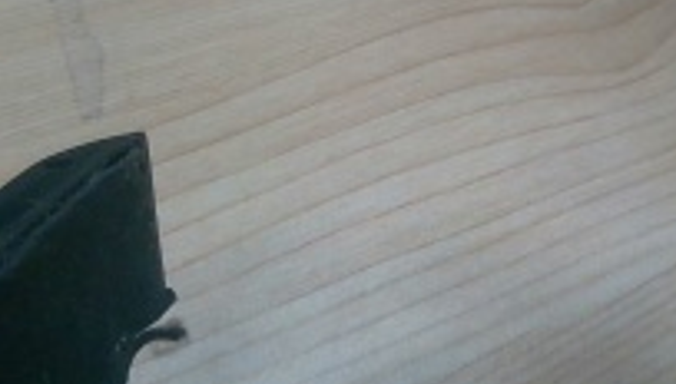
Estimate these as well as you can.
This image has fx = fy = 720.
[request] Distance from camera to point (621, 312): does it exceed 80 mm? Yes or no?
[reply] yes
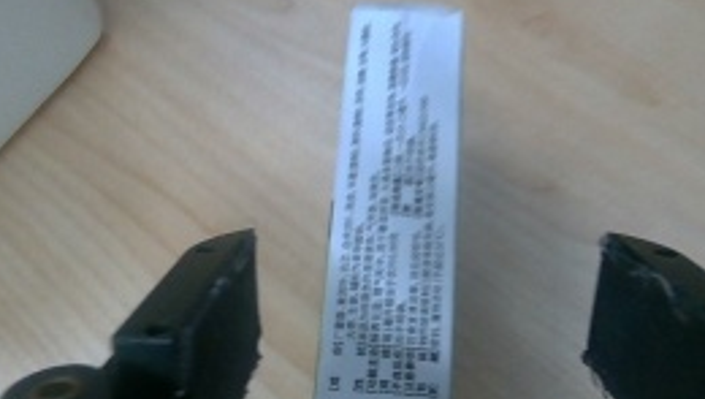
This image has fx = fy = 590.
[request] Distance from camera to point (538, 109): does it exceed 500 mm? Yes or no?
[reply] no
